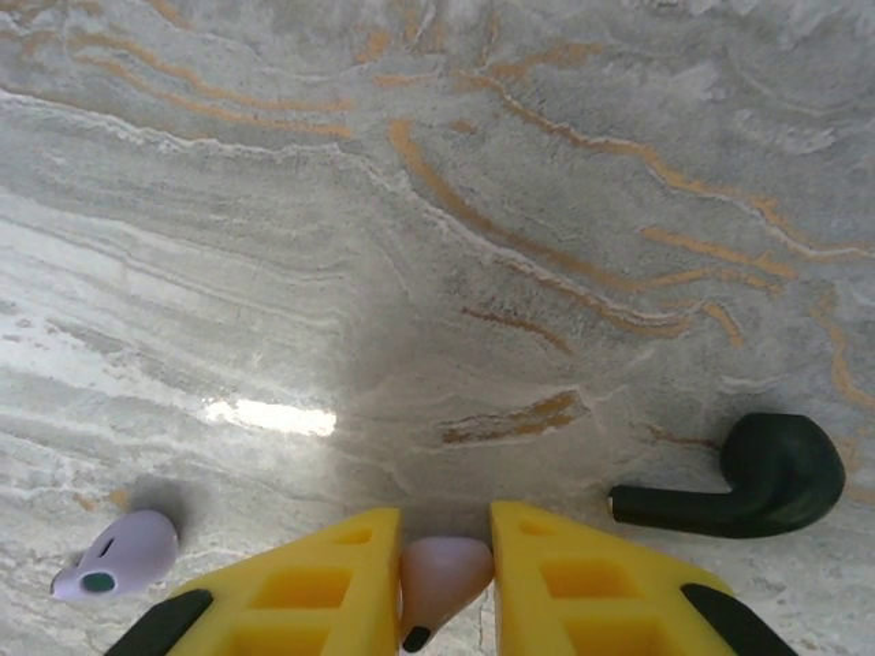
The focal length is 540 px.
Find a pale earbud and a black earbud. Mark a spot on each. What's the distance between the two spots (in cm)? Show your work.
Pale earbud: at (446, 570), depth ≈ 8.8 cm
Black earbud: at (755, 485), depth ≈ 7.6 cm
Gap in the image plane ≈ 4.8 cm
Depth gap = 8.8 - 7.6 = 1.2 cm
Straight-line distance = √(gap in the image plane² + depth gap²) = √(4.8² + 1.2²) = 4.9 cm
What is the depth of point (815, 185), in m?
0.073
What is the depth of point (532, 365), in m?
0.085
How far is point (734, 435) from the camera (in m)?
0.081
